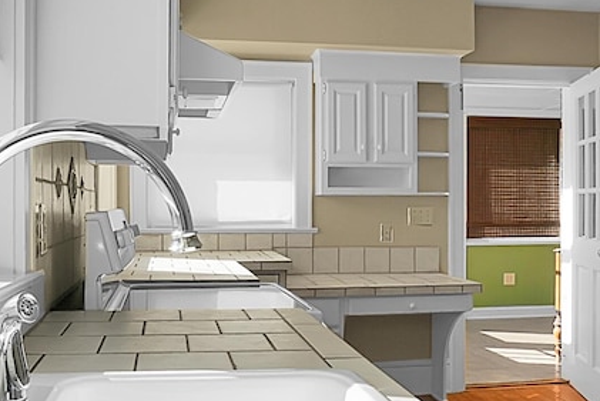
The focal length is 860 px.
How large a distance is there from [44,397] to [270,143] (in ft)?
12.9

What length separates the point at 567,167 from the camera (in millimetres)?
5261

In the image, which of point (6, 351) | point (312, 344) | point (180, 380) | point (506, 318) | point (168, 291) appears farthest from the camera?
point (506, 318)

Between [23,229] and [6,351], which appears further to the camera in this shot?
[23,229]

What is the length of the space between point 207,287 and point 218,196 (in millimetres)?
1993

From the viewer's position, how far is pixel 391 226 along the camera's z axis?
5.14 m

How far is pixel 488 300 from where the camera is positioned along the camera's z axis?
838 centimetres

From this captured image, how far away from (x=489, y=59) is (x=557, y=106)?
3.52 m

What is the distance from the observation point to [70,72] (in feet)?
6.80

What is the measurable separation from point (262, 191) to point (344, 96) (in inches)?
28.7

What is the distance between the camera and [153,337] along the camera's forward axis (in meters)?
1.78

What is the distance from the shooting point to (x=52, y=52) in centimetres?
207

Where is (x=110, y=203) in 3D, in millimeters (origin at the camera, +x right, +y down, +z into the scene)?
(-1013, 17, 4687)

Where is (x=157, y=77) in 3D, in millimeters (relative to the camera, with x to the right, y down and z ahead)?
(-339, -292, 2097)

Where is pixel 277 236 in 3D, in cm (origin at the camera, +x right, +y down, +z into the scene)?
(-13, 21, 501)

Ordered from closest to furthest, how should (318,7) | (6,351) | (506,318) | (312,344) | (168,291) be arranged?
(6,351)
(312,344)
(168,291)
(318,7)
(506,318)

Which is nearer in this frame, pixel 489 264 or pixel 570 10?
pixel 570 10

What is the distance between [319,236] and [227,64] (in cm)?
232

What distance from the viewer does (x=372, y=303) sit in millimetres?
4532

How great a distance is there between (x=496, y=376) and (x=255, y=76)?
2.51 meters

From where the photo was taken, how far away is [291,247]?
5023 mm

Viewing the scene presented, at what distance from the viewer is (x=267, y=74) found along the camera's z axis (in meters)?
5.02

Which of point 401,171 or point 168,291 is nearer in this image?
point 168,291
